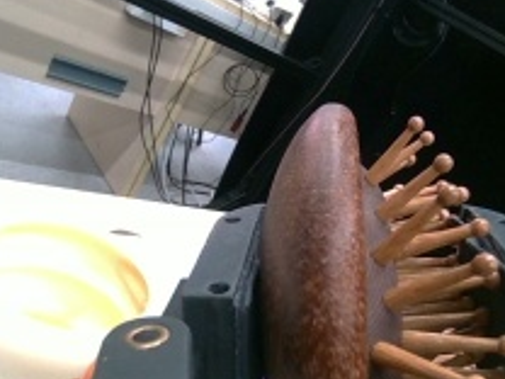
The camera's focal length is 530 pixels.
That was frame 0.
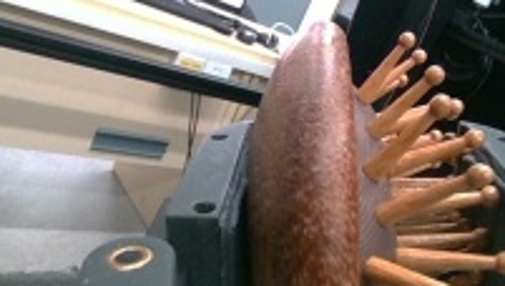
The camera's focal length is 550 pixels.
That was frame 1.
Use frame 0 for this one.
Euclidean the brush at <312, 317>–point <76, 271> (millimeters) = 226
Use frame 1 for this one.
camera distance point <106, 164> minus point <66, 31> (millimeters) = 927
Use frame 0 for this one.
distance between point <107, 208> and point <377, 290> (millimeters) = 478
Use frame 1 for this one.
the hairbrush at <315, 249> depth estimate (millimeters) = 75
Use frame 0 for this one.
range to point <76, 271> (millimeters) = 276
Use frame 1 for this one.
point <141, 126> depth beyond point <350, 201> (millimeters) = 1440
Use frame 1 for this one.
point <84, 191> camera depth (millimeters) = 1945
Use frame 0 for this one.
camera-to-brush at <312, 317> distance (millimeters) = 74
